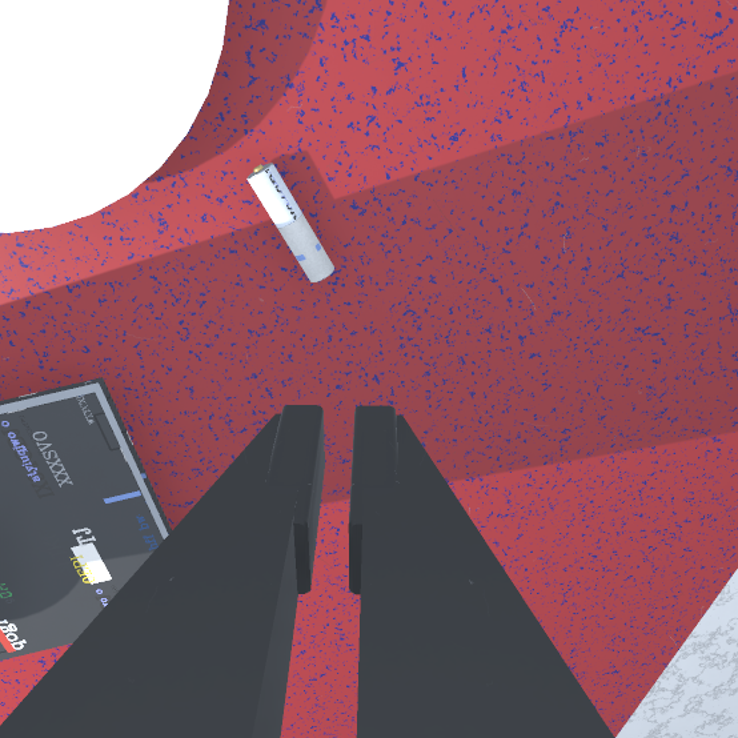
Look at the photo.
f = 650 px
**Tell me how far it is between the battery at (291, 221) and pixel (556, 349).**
0.126 meters.

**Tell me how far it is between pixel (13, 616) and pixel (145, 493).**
0.086 meters.

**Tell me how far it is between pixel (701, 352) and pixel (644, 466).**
0.063 meters.

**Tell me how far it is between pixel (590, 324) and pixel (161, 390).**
0.181 meters.

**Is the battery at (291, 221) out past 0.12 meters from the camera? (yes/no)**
Yes.

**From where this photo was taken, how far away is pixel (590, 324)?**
0.275 meters.

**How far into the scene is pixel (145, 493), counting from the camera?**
0.282 meters.

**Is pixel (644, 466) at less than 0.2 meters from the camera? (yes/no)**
No.

